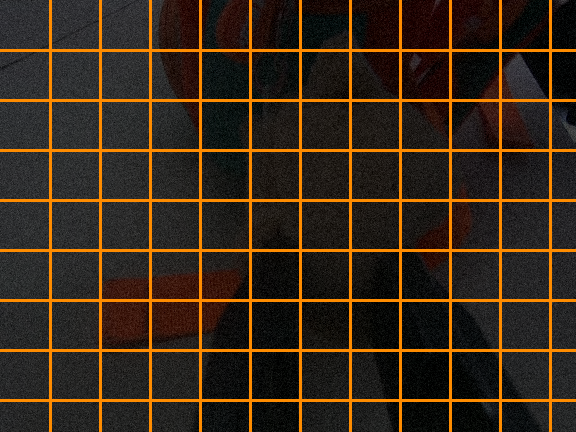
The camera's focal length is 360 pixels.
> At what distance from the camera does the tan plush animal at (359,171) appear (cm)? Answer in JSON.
{"estimate_cm": 8.4}
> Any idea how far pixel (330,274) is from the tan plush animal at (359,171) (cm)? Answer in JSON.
{"estimate_cm": 2.5}
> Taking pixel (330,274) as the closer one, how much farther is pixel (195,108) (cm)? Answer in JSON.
{"estimate_cm": 6.5}
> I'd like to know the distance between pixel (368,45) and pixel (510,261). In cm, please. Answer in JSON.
{"estimate_cm": 13.0}
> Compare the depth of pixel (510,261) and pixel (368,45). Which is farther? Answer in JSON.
{"estimate": "pixel (510,261)"}
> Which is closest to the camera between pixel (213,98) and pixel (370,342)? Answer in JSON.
{"estimate": "pixel (370,342)"}
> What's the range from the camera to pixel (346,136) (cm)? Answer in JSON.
{"estimate_cm": 8.8}
